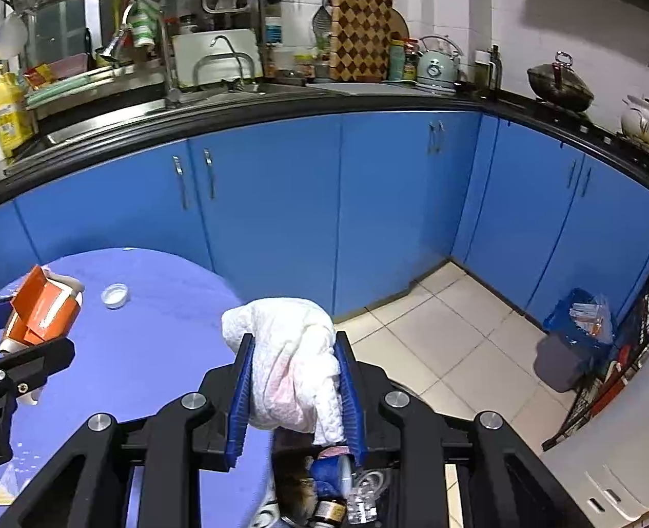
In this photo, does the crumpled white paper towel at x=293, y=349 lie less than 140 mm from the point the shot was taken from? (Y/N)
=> Y
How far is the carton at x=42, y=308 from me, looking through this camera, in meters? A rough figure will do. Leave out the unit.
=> 0.11
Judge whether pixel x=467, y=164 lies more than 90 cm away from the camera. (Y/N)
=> Y
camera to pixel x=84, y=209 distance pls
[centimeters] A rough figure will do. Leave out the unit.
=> 46
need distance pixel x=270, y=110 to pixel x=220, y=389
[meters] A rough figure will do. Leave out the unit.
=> 0.63
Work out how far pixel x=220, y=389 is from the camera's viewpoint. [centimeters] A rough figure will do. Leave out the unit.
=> 8
